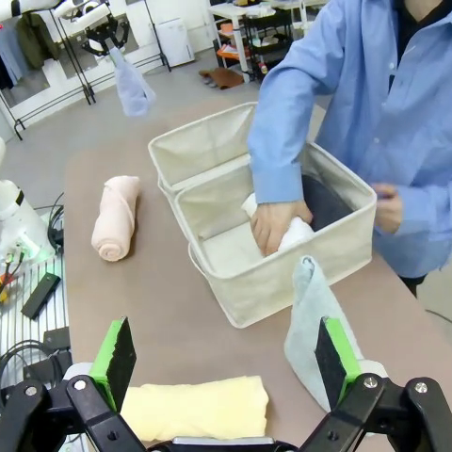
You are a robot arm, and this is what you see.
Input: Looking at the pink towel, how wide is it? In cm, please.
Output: 7.6 cm
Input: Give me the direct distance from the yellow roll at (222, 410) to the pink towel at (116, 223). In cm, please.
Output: 43.4 cm
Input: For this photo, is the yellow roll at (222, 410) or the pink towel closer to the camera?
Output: The yellow roll
